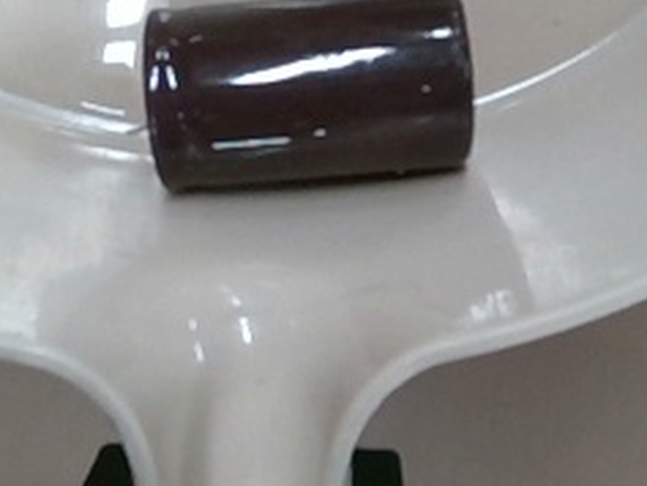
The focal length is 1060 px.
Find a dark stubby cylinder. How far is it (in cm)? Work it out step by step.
Location: (318, 88)
Opposite edges: (145, 102), (469, 77)
Size in pixels = √((469 − 145)² + (102 − 77)²) = 325 px
Actual size ≈ 4.9 cm
Depth = focal length × actual size ÷ size in pixels = 1060 × 4.9 ÷ 325 = 16.0 cm
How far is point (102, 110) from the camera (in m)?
0.178
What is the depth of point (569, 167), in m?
0.160
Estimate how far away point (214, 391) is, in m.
0.145
